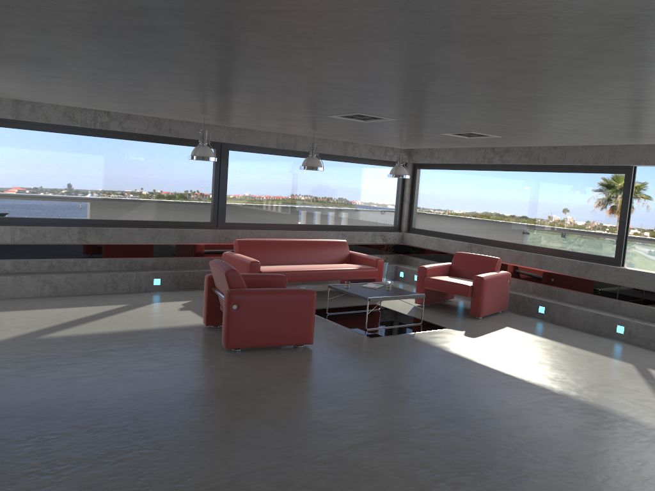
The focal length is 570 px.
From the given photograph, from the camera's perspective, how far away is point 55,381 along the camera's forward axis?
16.1 feet

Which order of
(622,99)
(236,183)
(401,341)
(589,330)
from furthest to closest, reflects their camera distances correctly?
(236,183) → (589,330) → (401,341) → (622,99)

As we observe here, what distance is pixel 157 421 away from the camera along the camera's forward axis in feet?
14.0

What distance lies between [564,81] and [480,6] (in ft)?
5.32

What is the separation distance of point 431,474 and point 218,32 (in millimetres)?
3053

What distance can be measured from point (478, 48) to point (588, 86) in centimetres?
121

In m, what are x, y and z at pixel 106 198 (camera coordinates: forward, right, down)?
(8.85, -3.45, -0.73)

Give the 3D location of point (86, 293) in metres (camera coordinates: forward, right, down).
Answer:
(8.41, -3.58, 0.71)

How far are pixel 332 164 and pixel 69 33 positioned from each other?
798 cm

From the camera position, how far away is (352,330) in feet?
24.3

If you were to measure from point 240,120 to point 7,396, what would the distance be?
443 cm

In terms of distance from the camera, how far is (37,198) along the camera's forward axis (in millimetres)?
8304

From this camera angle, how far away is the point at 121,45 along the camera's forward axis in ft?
11.7

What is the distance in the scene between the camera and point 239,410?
181 inches

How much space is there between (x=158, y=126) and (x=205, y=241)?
6.66ft

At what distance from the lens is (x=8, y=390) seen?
4.67 m

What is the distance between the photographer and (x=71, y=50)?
12.5 feet

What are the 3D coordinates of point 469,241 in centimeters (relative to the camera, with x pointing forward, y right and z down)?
(1084, 271, -8)

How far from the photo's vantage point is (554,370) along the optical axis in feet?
20.6

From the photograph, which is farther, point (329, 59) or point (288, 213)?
point (288, 213)

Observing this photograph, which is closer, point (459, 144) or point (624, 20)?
point (624, 20)

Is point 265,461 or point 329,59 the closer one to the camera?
point 329,59

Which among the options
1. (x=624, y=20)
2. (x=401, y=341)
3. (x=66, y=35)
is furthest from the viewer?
(x=401, y=341)
